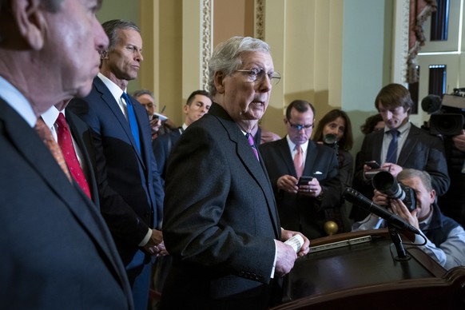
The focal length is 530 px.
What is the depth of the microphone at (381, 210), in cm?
169.9
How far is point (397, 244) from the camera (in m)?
1.675
